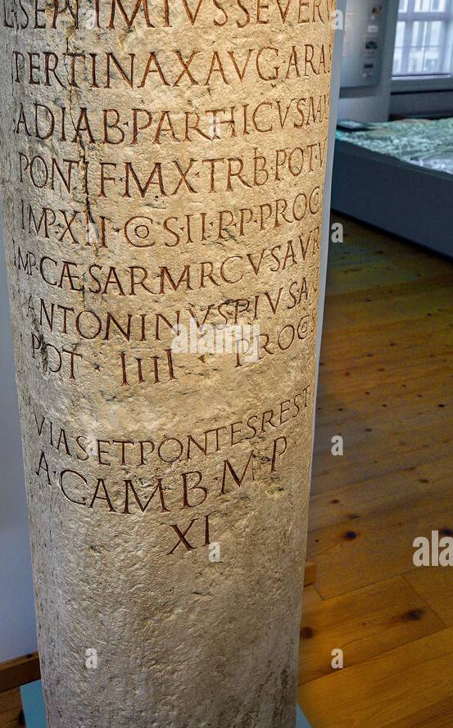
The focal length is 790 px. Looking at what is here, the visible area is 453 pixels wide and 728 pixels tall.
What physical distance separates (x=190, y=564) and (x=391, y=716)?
4.02 ft

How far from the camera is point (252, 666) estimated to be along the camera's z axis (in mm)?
1614

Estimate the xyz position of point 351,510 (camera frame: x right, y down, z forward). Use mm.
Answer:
(511, 598, 3206)

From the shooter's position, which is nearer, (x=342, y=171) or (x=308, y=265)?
(x=308, y=265)

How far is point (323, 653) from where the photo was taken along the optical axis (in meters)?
2.52

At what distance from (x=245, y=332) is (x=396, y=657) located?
1622 millimetres

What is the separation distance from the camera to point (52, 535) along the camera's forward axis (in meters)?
1.48

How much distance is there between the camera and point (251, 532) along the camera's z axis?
1.48 metres

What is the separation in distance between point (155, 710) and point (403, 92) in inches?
427

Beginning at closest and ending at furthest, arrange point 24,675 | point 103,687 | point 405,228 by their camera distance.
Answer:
point 103,687 < point 24,675 < point 405,228

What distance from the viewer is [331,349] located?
4687mm

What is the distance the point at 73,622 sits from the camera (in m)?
1.51

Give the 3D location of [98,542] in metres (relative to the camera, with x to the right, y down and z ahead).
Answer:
(-0.23, 0.32, 1.40)

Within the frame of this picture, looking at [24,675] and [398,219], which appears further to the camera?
[398,219]

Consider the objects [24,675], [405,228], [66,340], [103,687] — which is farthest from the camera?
[405,228]

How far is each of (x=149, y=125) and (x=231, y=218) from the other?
19 cm

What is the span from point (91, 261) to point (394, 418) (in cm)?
291

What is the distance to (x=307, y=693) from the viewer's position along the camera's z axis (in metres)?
2.37

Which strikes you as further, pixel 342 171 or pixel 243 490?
pixel 342 171

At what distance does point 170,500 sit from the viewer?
4.49 feet

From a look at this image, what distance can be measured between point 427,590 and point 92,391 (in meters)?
1.92

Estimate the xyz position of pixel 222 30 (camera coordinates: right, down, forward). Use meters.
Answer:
(-0.01, -0.48, 1.13)

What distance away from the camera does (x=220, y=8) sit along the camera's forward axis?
112 cm
